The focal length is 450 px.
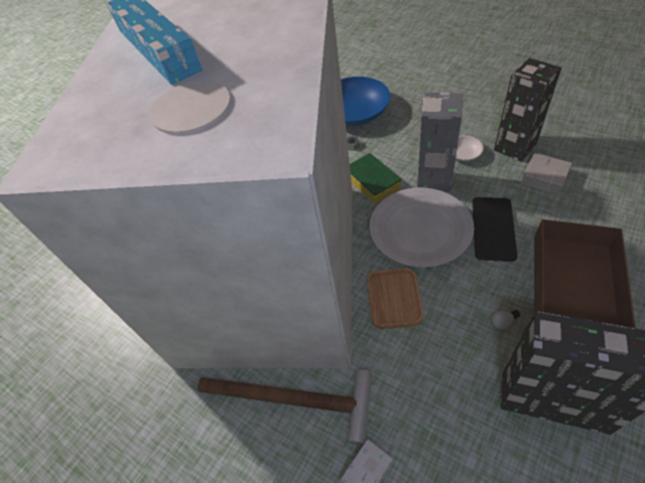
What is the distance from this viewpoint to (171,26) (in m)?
0.526

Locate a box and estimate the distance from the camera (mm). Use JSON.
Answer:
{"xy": [156, 38], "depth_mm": 512}

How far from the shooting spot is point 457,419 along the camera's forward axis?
689 millimetres

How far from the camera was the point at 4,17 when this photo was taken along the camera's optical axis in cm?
185.4

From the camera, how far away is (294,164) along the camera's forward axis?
0.414m

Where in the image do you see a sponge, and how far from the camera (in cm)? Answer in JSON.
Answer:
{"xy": [374, 178], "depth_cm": 97.7}

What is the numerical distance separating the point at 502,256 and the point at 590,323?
1.047 feet

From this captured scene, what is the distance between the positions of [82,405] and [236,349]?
1.011ft

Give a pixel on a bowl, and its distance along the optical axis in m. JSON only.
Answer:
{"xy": [469, 148], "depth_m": 1.038}

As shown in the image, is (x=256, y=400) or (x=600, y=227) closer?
(x=256, y=400)

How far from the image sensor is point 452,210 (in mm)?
922

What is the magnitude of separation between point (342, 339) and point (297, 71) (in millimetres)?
382

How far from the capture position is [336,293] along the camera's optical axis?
0.571 m

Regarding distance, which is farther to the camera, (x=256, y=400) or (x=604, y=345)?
(x=256, y=400)

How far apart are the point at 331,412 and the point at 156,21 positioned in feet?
1.999

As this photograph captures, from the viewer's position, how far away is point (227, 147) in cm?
44.2

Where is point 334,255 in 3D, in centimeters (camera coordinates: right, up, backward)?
(1.5, -1.7, -56.4)

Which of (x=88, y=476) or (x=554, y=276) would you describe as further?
(x=554, y=276)

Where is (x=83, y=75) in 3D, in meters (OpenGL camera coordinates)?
(-0.303, 0.210, -0.564)

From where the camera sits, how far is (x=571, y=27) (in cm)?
129.0
